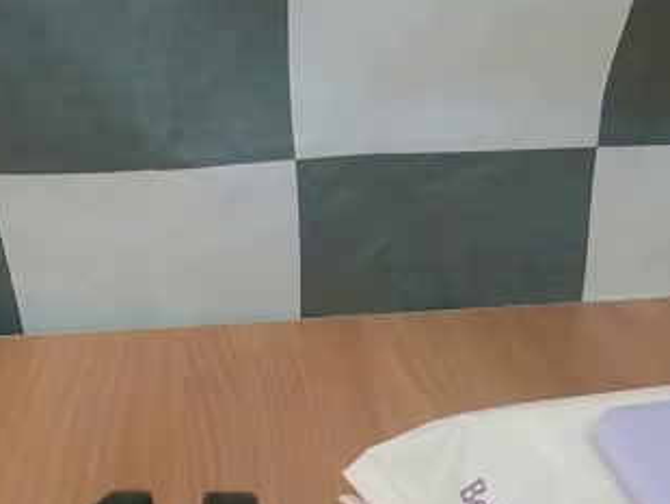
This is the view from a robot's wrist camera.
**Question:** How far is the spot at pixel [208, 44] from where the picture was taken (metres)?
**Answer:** I'd estimate 0.403 m.

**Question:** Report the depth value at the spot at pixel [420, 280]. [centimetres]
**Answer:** Somewhere near 46.2 cm.

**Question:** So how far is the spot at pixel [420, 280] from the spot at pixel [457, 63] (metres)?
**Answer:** Roughly 0.115 m in a straight line.

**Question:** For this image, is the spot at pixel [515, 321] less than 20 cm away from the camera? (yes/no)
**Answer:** No.

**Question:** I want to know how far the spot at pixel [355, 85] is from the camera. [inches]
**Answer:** About 16.6 in.

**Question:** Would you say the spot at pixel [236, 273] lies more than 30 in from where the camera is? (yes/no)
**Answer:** No.

